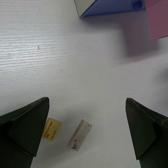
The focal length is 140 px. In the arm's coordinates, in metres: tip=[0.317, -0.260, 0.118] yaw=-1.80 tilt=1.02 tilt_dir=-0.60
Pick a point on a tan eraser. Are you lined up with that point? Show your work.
Tan eraser: at (51, 129)
Where the gripper would land, going straight down: (58, 96)
Gap right in the picture ≈ -0.014 m
Gap up in the picture ≈ -0.054 m
Picture right, in the arm's axes = (cos(yaw), sin(yaw)) = (cos(-1.80), sin(-1.80)) = (-0.227, -0.974)
Picture up, in the arm's axes = (-sin(yaw), cos(yaw)) = (0.974, -0.227)
Move = gap right · picture right + gap up · picture up = -0.014 · (-0.227, -0.974) + (-0.054) · (0.974, -0.227) = (-0.049, 0.026) m
Target = tip + move = (0.317, -0.260) + (-0.049, 0.026) = (0.268, -0.234) m
Length of the move = √((-0.049)² + 0.026²) = 0.055 m
Lined up (within 0.02 m)? 0.055 ≥ 0.02, so no
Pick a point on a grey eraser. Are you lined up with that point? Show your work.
Grey eraser: at (80, 134)
Where the gripper would land, going straight down: (58, 96)
Gap right in the picture ≈ 0.038 m
Gap up in the picture ≈ -0.070 m
Picture right, in the arm's axes = (cos(yaw), sin(yaw)) = (cos(-1.80), sin(-1.80)) = (-0.227, -0.974)
Picture up, in the arm's axes = (-sin(yaw), cos(yaw)) = (0.974, -0.227)
Move = gap right · picture right + gap up · picture up = 0.038 · (-0.227, -0.974) + (-0.070) · (0.974, -0.227) = (-0.077, -0.021) m
Target = tip + move = (0.317, -0.260) + (-0.077, -0.021) = (0.240, -0.281) m
Length of the move = √((-0.077)² + (-0.021)²) = 0.080 m
Lined up (within 0.02 m)? 0.080 ≥ 0.02, so no
